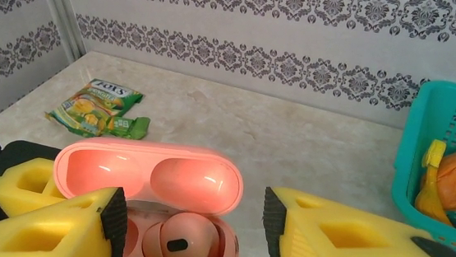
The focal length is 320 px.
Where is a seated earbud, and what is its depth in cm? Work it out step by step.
Pixel: (180, 243)
Edge pixels: (144, 237), (218, 245)
Apparent span = sqrt((218 - 144)^2 + (245 - 237)^2) = 74 px
Actual span ≈ 2.3 cm
Depth = focal length * actual span / apparent span = 320 * 2.3 / 74 = 9.9 cm
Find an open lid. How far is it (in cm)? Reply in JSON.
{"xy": [147, 175], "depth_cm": 10.2}
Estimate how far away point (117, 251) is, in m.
0.087
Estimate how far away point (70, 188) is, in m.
0.103
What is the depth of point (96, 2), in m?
0.767
